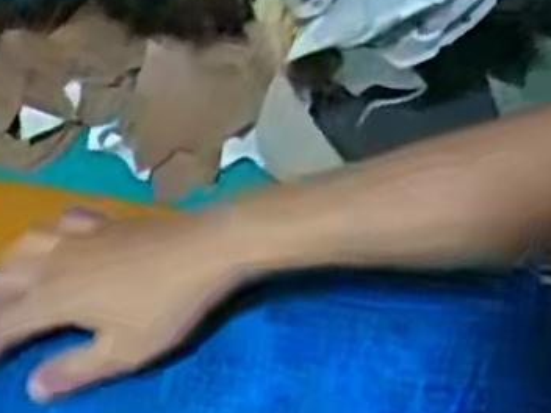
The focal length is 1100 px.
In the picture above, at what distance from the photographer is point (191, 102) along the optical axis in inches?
34.95

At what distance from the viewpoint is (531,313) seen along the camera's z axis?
580 millimetres

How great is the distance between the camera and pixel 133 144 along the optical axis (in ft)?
2.927

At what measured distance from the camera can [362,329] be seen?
564 millimetres

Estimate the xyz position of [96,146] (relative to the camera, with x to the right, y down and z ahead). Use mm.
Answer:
(-142, -48, 859)

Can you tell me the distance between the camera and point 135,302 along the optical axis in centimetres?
49.4

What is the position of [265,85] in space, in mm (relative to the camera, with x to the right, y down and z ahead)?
(-9, -97, 873)

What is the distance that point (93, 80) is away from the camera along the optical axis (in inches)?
34.93

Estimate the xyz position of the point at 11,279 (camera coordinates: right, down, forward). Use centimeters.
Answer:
(-12.7, 3.5, 52.4)

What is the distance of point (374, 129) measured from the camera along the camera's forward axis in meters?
0.892

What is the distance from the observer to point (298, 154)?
83.9 centimetres

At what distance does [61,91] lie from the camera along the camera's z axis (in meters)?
0.885
